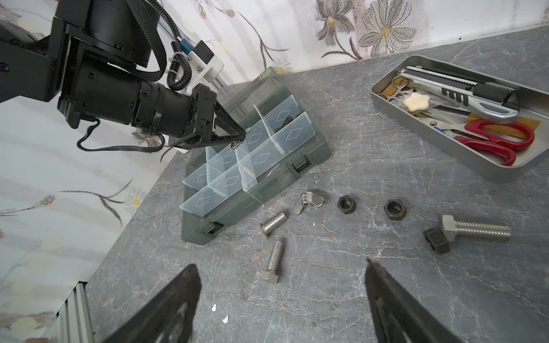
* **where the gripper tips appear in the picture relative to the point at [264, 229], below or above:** below
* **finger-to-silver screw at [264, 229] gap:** 212 millimetres
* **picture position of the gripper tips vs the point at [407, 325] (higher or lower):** higher
